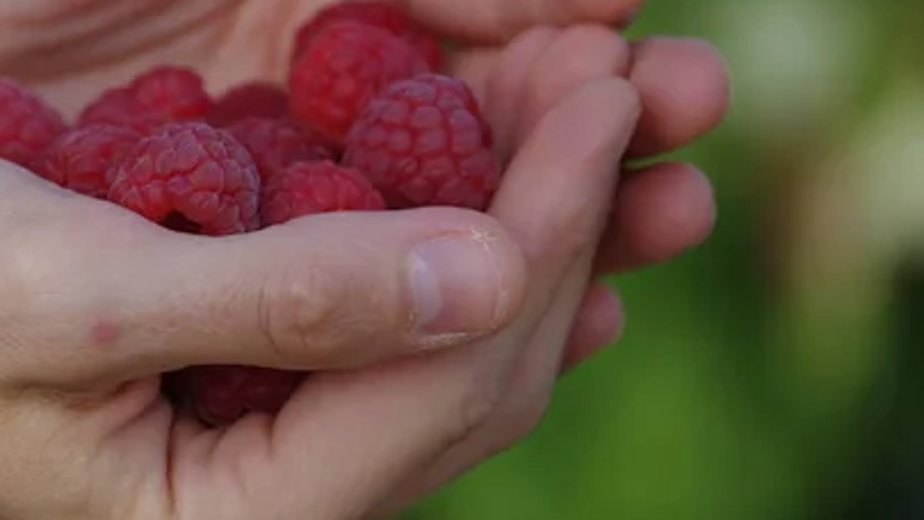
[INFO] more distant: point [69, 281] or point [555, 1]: point [555, 1]
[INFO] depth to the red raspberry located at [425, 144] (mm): 364
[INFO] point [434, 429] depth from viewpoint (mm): 342
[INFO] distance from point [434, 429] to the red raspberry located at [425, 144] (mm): 44
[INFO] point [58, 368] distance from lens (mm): 325
